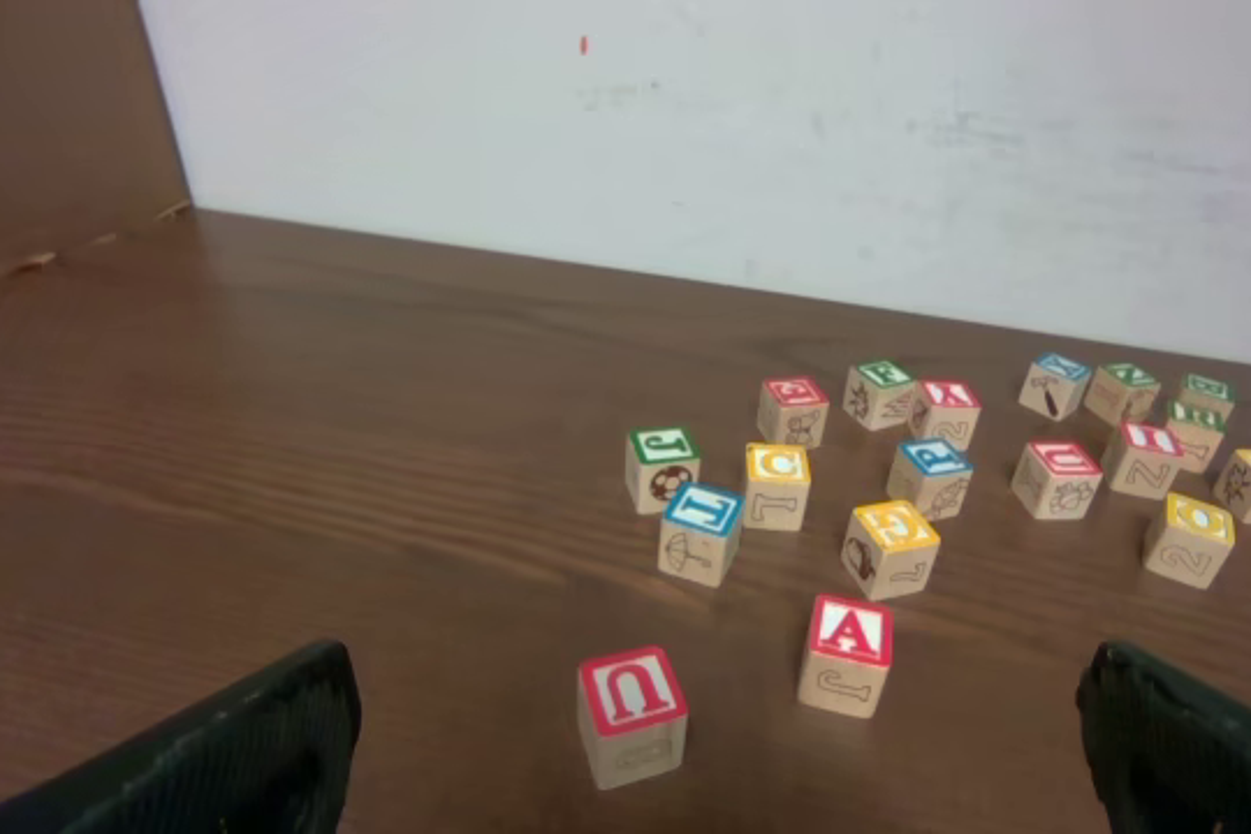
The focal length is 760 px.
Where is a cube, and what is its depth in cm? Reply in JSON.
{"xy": [851, 635], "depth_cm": 28.0}
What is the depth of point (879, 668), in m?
0.269
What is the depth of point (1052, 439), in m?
0.467
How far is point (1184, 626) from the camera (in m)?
0.341
